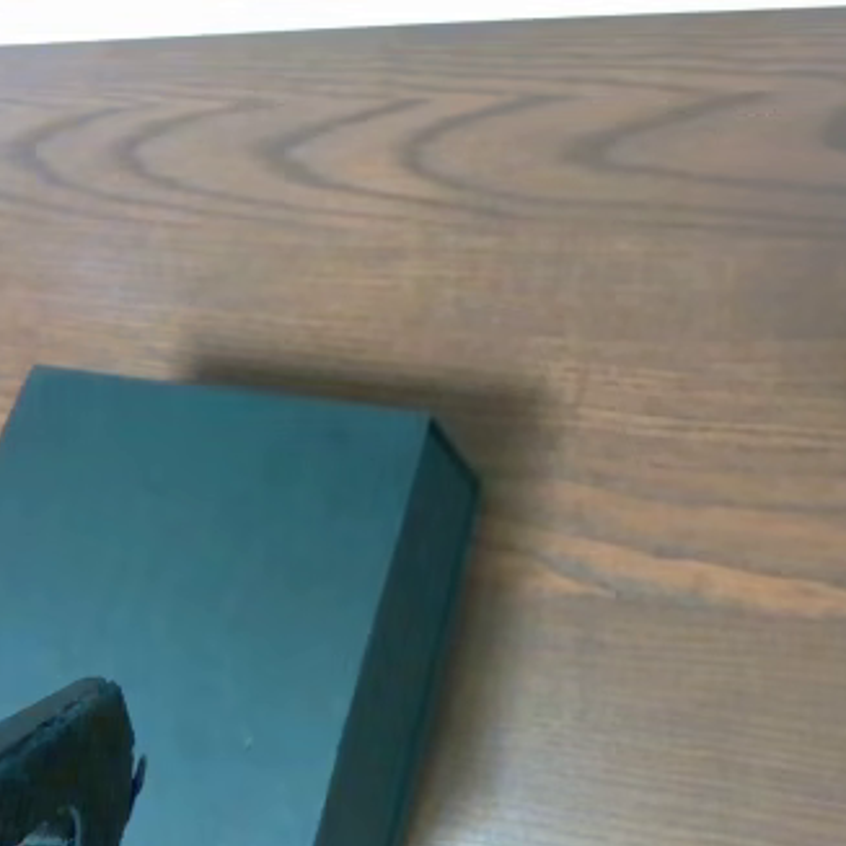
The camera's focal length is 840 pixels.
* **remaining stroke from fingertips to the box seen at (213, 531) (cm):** 21.2
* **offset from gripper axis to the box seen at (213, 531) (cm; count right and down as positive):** [-12.5, 10.1]
